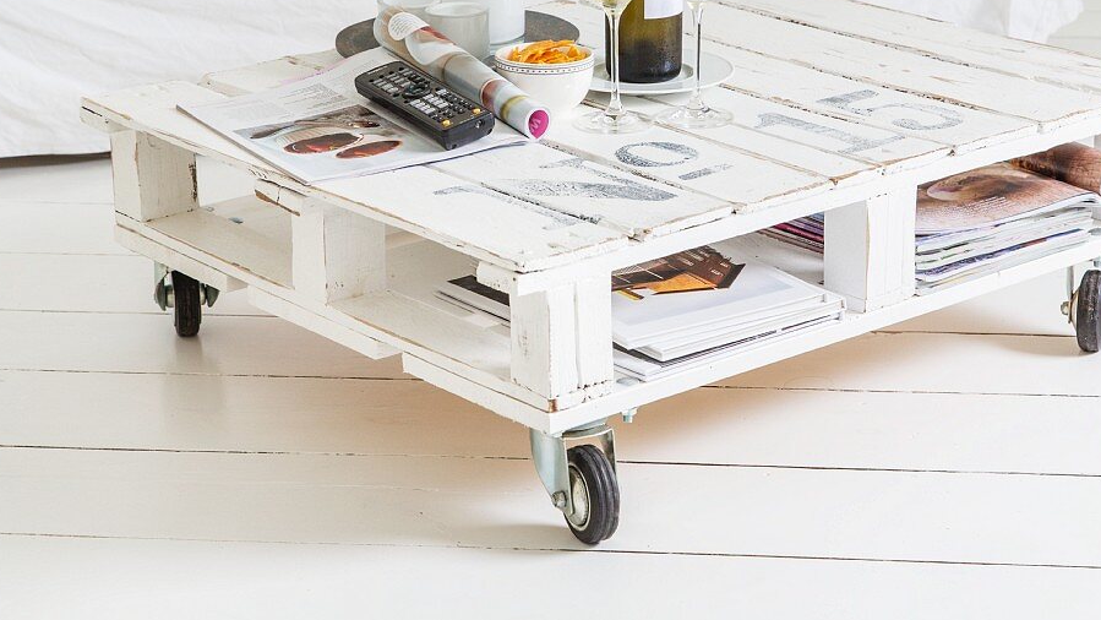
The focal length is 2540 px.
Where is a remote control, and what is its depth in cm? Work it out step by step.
Pixel: (426, 104)
Edges: (361, 74), (488, 134)
Size in the image = sqrt((488 - 361)^2 + (134 - 74)^2) = 140 px
True size ≈ 12.3 cm
Depth = focal length * true size / size in the image = 2540 * 12.3 / 140 = 223.2 cm
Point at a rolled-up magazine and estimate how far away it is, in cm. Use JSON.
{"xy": [1022, 188], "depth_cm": 242.1}
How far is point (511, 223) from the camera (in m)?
2.057
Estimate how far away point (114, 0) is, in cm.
303.2
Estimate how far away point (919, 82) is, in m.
2.416
